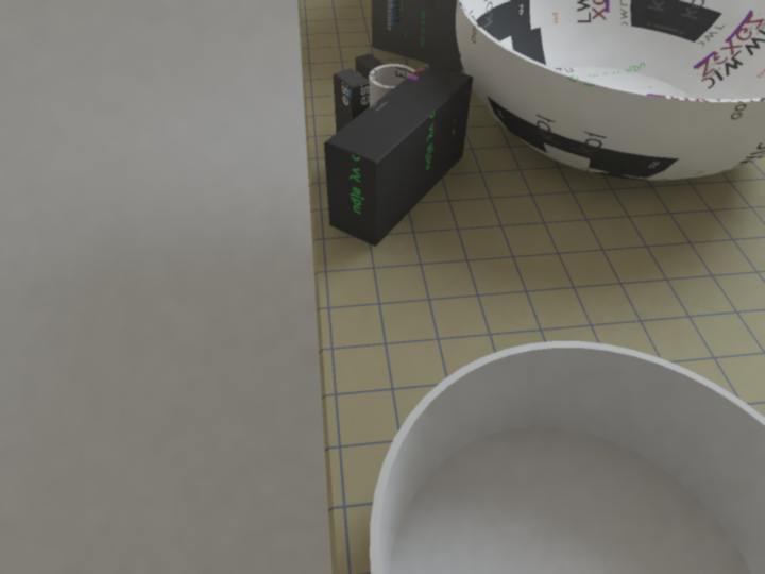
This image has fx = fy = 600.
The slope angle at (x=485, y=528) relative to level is 0 degrees.
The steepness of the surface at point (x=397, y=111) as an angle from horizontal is 0 degrees.
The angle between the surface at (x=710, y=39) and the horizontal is 55 degrees.
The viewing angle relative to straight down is 43 degrees.
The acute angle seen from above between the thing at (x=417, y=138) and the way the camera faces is 33 degrees.
